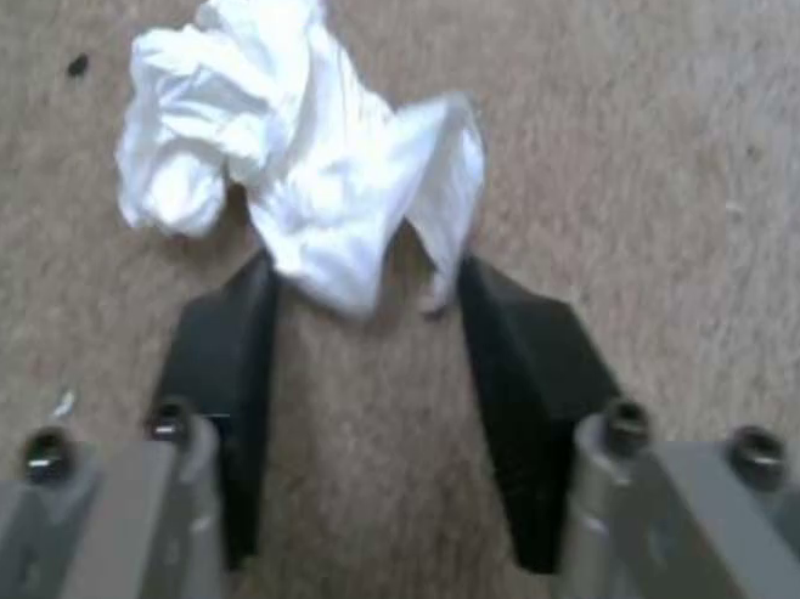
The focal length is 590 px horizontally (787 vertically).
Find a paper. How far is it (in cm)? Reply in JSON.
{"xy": [251, 99], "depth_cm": 12.6}
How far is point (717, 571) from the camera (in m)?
0.060
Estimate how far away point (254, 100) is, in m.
0.126
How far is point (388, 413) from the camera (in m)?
0.124
